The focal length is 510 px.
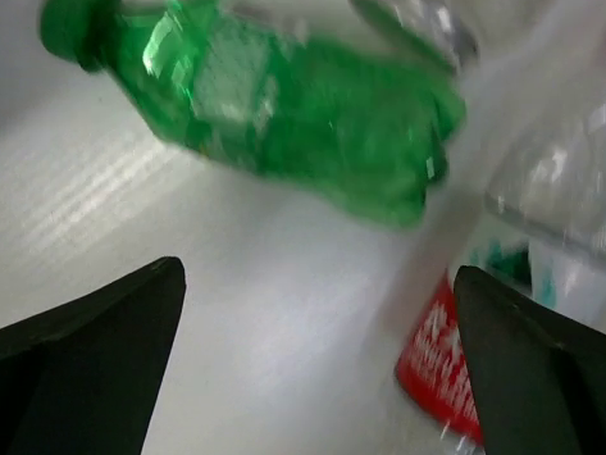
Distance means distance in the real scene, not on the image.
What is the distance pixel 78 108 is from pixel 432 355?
0.18 metres

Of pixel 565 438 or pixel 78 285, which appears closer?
pixel 565 438

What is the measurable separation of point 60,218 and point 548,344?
0.22 meters

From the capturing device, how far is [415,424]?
0.27m

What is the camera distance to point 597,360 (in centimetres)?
7.3

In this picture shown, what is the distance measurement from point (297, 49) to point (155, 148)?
90mm

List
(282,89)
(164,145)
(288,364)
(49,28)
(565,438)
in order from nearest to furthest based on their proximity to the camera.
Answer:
(565,438)
(282,89)
(49,28)
(164,145)
(288,364)

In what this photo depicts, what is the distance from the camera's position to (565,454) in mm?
73

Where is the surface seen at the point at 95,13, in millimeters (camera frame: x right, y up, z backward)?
(-76, 79, -187)

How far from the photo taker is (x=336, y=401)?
263 mm

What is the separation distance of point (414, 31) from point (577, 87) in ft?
0.35

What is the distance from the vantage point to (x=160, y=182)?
0.759 ft

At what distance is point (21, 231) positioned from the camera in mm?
237

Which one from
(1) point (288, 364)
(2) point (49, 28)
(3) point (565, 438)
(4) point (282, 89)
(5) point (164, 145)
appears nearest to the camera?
(3) point (565, 438)

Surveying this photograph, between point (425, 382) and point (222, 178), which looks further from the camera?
point (222, 178)

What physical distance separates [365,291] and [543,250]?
9.0 cm

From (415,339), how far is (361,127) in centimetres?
10.2

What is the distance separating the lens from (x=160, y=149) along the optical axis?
8.96 inches

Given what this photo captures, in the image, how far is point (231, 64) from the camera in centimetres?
16.8

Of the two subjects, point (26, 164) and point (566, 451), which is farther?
point (26, 164)

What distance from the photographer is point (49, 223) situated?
23.6 centimetres

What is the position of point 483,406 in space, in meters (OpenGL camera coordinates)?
(0.042, -0.042, -0.116)

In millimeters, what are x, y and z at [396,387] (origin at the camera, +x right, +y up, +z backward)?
(49, -83, -261)
